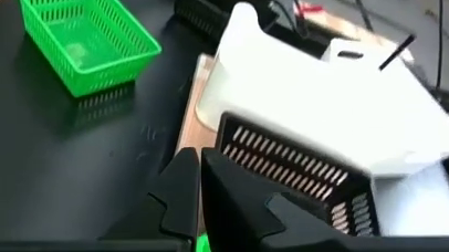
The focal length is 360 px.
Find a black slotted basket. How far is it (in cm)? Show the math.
Pixel: (264, 151)
Edge pixels: (217, 135), (375, 213)
Size in pixels = sqrt((375 - 217)^2 + (213 - 135)^2) = 176 px
Real size ≈ 15.4 cm
Distance from the camera = focal length * real size / size in pixels = 360 * 15.4 / 176 = 31.5 cm
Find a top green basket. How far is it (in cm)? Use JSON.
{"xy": [94, 42], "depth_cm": 48.7}
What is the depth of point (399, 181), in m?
0.506
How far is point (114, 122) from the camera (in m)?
0.408
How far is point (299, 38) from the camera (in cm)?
67.8
